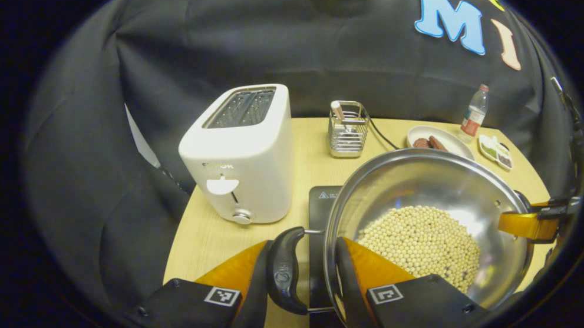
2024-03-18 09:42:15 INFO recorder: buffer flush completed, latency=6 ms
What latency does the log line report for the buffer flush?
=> 6 ms
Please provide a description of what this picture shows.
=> The picture shows a light wooden table holding a white toaster, a shiny metal pan containing small pale round beans or beads, a wire basket, a plate of food and a bottle, with gripper parts in the foreground.
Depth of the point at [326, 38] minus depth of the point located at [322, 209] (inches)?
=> About 4.8 inches.
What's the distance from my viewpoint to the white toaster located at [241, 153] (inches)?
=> About 7.4 inches.
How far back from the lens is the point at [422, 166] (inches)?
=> About 8.4 inches.
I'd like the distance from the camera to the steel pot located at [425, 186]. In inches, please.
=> About 8.7 inches.
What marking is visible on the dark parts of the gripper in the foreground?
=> Each bears a square black-and-white fiducial marker.
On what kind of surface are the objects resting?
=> They are resting on a light wood-toned table.
